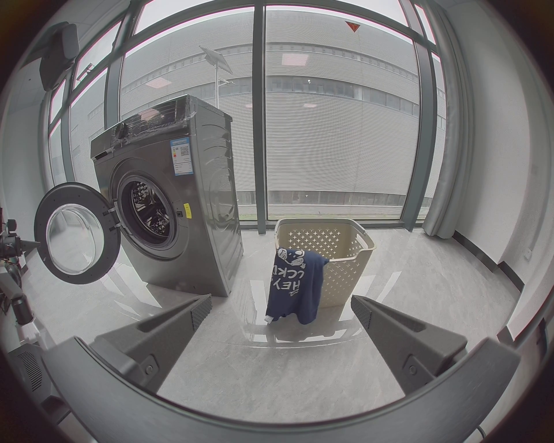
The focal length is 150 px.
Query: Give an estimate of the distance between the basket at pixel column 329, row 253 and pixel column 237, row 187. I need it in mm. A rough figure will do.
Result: 870
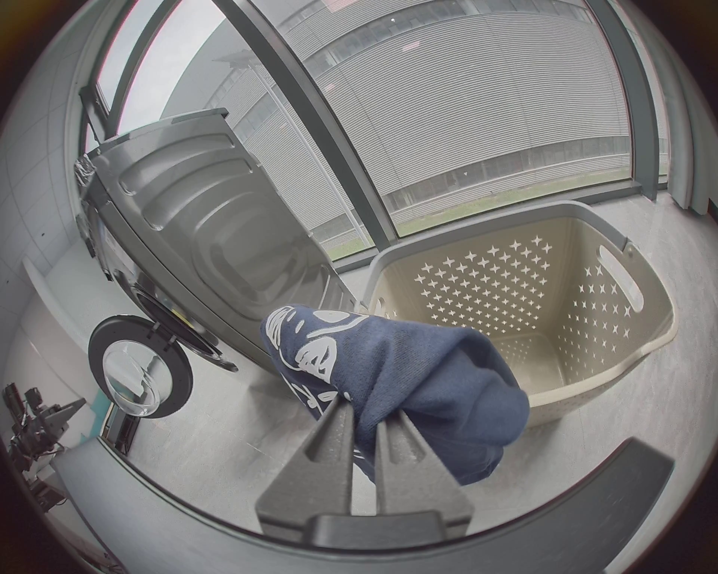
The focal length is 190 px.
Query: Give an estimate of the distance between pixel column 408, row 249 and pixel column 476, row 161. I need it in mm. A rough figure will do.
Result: 676
